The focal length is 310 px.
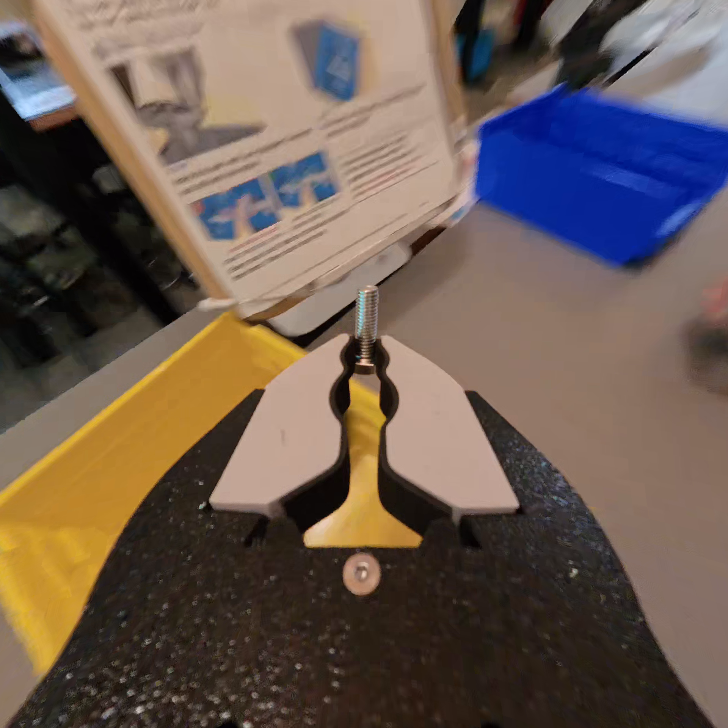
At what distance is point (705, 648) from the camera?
0.21 meters

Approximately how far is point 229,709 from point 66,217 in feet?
2.04

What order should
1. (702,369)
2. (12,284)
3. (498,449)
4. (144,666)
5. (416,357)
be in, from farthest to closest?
(12,284), (702,369), (416,357), (498,449), (144,666)

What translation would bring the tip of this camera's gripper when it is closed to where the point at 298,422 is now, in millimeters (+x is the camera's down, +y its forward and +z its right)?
(26, -61, -17)

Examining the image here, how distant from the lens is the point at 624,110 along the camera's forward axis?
1.540ft

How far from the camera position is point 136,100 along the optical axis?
0.641 ft

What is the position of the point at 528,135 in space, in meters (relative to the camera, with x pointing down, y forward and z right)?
(-0.400, 0.535, 0.289)

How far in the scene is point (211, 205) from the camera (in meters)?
0.23

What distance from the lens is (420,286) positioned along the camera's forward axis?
0.43 metres

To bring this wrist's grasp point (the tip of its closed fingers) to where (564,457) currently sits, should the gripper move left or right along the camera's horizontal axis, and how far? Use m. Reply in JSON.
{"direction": "right", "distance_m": 0.190}

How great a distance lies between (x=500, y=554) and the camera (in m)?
0.06

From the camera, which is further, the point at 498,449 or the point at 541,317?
the point at 541,317

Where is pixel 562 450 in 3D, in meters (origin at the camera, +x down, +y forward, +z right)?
(0.083, 0.292, 0.190)

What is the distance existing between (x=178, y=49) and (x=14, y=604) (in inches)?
13.62

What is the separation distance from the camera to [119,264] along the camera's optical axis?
0.51m

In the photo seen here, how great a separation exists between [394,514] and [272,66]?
31.5 cm

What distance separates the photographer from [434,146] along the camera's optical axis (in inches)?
12.93

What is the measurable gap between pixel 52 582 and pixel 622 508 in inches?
16.60

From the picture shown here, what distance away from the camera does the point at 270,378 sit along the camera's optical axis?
0.33 meters

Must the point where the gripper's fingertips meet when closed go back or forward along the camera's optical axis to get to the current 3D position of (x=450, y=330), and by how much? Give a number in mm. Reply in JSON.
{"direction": "forward", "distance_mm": 239}

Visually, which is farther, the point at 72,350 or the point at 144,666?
the point at 72,350

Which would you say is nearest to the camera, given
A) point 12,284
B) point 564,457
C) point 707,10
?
point 564,457

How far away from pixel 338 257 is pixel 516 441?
257 mm

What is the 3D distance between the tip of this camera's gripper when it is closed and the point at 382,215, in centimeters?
21.9

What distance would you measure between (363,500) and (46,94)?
1.59 meters

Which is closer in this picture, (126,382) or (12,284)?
(126,382)

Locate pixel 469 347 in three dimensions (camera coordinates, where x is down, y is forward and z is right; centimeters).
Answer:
(-2.0, 36.5, 12.6)
